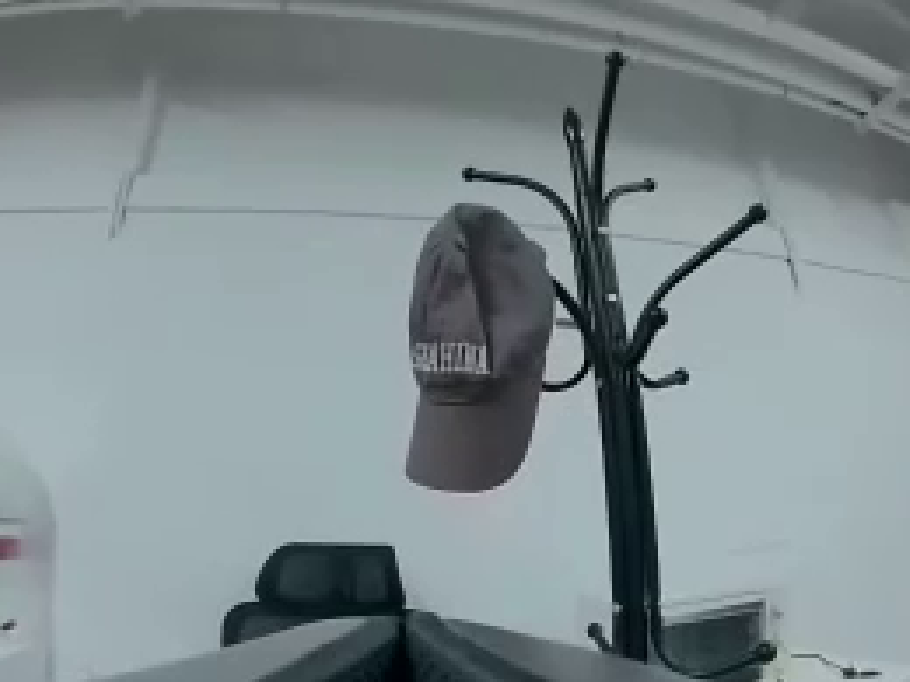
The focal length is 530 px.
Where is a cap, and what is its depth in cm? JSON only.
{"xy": [481, 309], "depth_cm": 49.7}
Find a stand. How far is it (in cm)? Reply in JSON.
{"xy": [596, 309], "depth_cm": 62.6}
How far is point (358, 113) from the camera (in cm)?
187.8
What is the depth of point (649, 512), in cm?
54.7
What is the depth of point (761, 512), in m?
1.570
